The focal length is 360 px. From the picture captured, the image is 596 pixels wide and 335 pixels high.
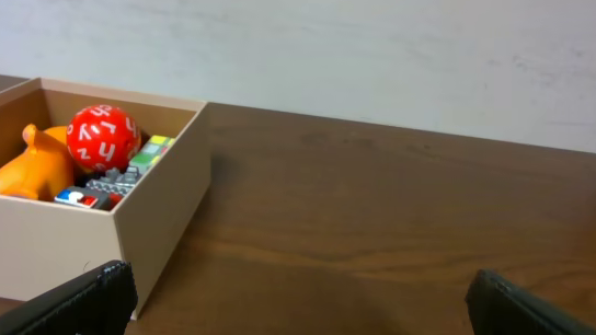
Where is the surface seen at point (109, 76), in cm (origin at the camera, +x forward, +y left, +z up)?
(60.4, 32.3, 15.7)

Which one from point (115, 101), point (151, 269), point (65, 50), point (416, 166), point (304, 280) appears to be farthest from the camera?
point (65, 50)

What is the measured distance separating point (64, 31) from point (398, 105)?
562 mm

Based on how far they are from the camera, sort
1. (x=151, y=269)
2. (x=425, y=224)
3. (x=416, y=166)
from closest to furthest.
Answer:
(x=151, y=269) < (x=425, y=224) < (x=416, y=166)

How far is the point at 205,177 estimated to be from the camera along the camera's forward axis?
1.286ft

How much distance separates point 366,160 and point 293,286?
0.25 m

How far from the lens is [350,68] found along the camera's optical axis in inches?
22.50

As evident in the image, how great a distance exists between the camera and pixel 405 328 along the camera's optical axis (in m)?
0.28

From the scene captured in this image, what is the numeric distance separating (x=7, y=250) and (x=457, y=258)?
1.226ft

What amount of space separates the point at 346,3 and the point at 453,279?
1.319ft

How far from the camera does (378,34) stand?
54.1 cm

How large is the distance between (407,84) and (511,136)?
0.21 metres

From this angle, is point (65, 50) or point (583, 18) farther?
point (65, 50)

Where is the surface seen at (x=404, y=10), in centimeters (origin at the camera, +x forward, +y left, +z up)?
(52.1, -15.8, 23.3)

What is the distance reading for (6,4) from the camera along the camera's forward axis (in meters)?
0.55

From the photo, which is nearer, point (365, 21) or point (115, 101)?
point (115, 101)

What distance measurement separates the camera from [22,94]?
346mm

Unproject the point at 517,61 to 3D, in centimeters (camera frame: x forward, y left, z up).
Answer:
(55.0, -34.4, 16.5)

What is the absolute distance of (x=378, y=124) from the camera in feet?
2.04

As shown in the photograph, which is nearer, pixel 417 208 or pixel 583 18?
pixel 417 208

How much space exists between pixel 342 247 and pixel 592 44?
0.51 meters

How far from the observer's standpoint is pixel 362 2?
0.52 meters

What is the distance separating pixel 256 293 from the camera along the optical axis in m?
0.29
